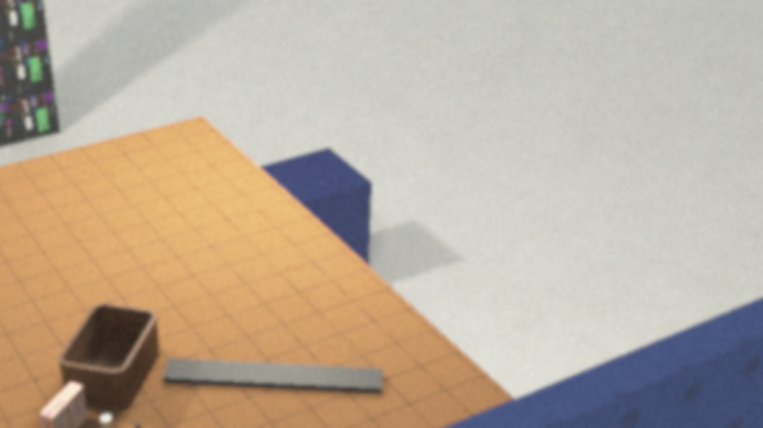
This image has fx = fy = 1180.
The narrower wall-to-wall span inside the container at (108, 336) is 2.4 in.
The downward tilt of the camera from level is 31°.
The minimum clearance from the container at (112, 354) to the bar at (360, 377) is 0.5 in.
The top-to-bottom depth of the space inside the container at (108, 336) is 1.8 in.
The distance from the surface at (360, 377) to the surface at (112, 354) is 10.1 in.
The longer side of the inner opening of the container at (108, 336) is 3.8 in.
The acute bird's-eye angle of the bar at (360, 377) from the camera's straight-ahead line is 90°.
